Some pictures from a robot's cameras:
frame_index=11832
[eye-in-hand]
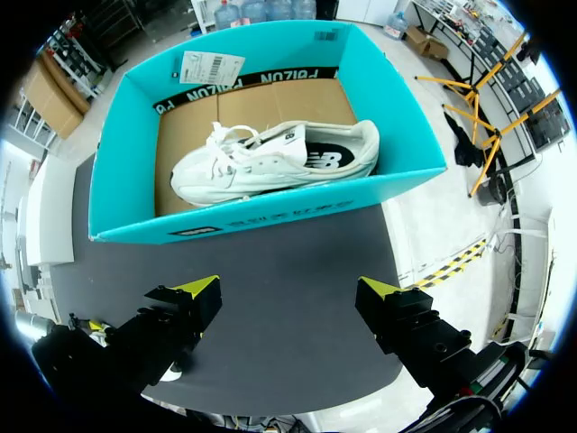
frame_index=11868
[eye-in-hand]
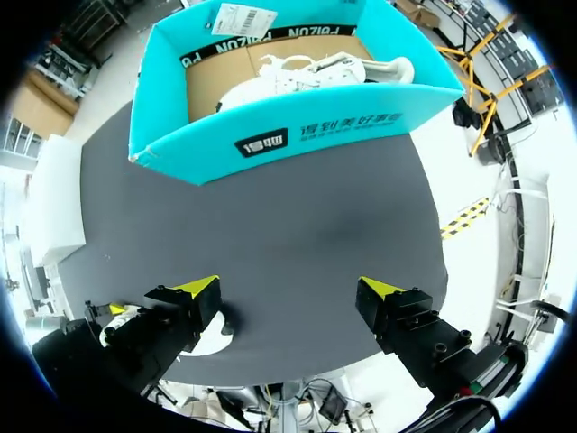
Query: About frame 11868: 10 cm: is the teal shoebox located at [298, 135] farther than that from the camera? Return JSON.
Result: {"answer": true}
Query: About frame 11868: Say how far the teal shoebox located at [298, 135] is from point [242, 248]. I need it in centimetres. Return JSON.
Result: {"answer_cm": 17.9}
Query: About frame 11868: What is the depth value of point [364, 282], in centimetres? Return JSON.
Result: {"answer_cm": 9.7}
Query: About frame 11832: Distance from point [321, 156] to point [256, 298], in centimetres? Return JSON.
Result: {"answer_cm": 22.9}
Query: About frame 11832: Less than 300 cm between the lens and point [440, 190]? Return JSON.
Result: {"answer": true}
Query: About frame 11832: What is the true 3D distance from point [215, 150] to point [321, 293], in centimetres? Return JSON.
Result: {"answer_cm": 25.1}
